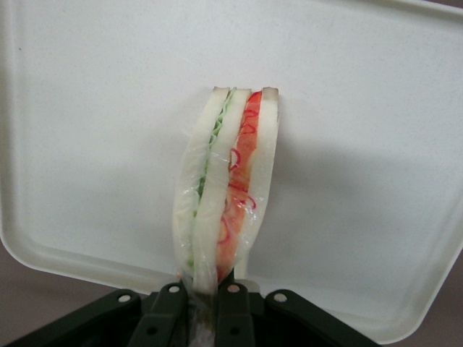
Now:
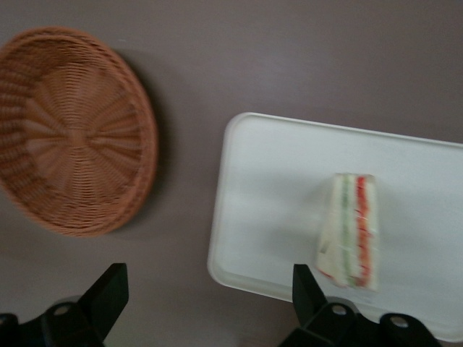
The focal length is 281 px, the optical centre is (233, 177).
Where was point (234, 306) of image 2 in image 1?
[66, 300]
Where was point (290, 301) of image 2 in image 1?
[148, 292]
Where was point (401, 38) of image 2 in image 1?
out of view
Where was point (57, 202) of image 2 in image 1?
out of view
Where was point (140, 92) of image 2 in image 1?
out of view
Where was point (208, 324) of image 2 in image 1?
[29, 328]
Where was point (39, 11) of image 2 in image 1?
out of view
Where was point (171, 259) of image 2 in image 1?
out of view
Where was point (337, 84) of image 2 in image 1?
out of view
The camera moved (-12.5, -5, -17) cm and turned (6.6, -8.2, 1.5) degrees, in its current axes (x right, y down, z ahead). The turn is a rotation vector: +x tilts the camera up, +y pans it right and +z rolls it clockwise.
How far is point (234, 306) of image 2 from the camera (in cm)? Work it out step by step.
In image 1: (66, 300)
Lens distortion: small
Corrected for the turn = (66, 300) rotated by (-6.6, 8.2, -1.5) degrees = (112, 334)
Parallax in x = 112 - 234 = -122 px
Pixels from centre = 112 - 233 = -121 px
Depth = (focal length * move right - pixels from centre * move ahead) / parallax = (281 * (-12.5) - (-121) * (-17)) / (-122) = (-3512.5 - 2057) / (-122) = -5569.5 / (-122) = 45.7 cm
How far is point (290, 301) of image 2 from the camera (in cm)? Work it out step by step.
In image 1: (148, 292)
Lens distortion: small
Corrected for the turn = (148, 292) rotated by (-6.6, 8.2, -1.5) degrees = (190, 329)
Parallax in x = 190 - 290 = -100 px
Pixels from centre = 190 - 233 = -43 px
Depth = (focal length * move right - pixels from centre * move ahead) / parallax = (281 * (-12.5) - (-43) * (-17)) / (-100) = (-3512.5 - 731) / (-100) = -4243.5 / (-100) = 42.4 cm
